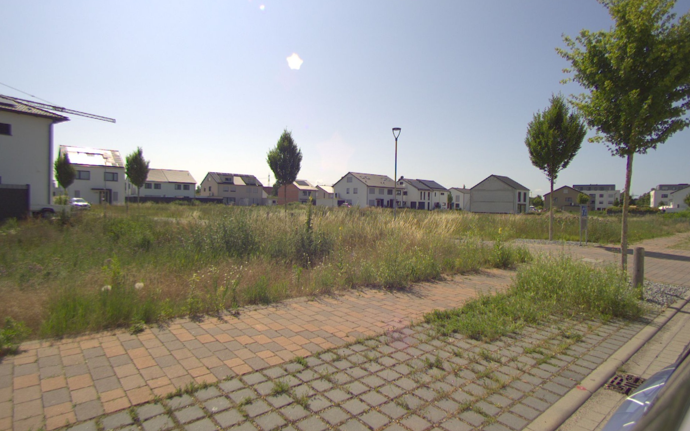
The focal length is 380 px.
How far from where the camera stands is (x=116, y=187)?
57.1m

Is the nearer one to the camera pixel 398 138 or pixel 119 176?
pixel 398 138

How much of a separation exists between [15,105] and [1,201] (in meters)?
6.76

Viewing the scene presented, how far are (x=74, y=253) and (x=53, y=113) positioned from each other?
16.3 metres

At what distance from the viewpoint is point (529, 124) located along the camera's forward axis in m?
16.8

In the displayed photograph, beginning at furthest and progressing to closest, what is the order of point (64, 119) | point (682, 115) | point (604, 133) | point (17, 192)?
point (64, 119) → point (17, 192) → point (604, 133) → point (682, 115)

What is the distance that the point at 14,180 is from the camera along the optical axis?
21910 millimetres

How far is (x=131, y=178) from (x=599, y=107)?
3479 cm

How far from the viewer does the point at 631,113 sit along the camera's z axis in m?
7.23

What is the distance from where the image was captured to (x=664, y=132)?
6886 mm

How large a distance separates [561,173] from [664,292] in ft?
34.4

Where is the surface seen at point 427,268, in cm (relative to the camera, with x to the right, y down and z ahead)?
(164, 102, 754)

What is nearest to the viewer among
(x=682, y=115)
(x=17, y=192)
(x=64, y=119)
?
(x=682, y=115)

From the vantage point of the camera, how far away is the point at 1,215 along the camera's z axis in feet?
61.7

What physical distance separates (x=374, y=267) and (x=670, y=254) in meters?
11.9

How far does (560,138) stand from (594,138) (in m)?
8.12

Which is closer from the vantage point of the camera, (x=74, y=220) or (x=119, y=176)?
(x=74, y=220)

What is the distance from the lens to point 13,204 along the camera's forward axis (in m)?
19.2

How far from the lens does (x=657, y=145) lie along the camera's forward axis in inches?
284

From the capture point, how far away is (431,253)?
7685mm

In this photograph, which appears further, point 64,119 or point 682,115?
point 64,119

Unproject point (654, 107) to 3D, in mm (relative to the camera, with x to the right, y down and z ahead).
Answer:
(5757, -1931, 7107)

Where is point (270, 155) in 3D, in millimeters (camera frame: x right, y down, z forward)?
(-4761, -3646, 23822)
